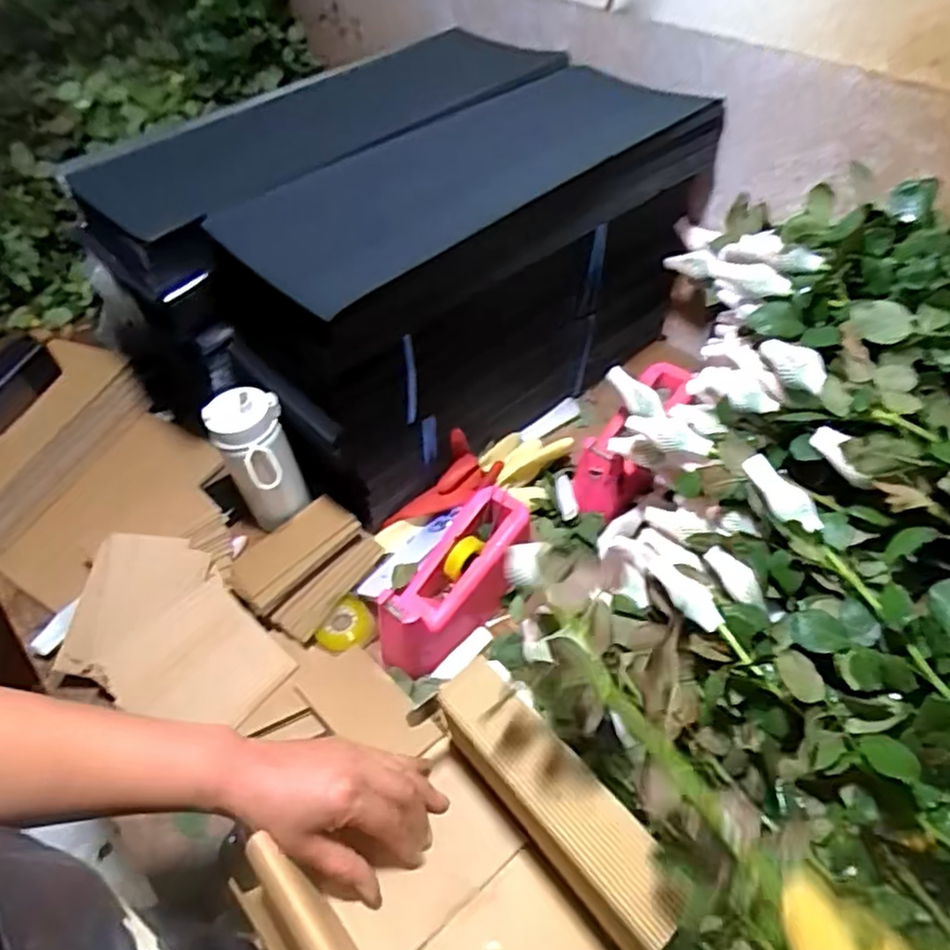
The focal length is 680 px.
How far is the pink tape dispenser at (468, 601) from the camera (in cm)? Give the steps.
Edges: (527, 508), (385, 665)
True size ≈ 22.7 cm
Apparent size = √((527 - 385)² + (665 - 508)²) = 212 px
Distance from the camera = focal length × true size / apparent size = 680 × 22.7 / 212 = 72.8 cm
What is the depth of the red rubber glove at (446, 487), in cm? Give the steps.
Edges: (458, 428), (384, 527)
True size ≈ 14.8 cm
Apparent size = √((458 - 384)² + (527 - 428)²) = 124 px
Distance from the camera = focal length × true size / apparent size = 680 × 14.8 / 124 = 81.2 cm
